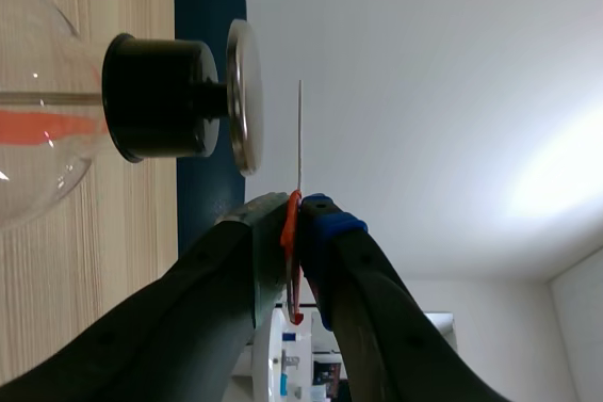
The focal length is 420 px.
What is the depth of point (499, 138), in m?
1.400
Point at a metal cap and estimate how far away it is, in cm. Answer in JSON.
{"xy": [244, 98], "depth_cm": 11.5}
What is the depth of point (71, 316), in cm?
29.8
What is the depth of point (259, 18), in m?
1.011
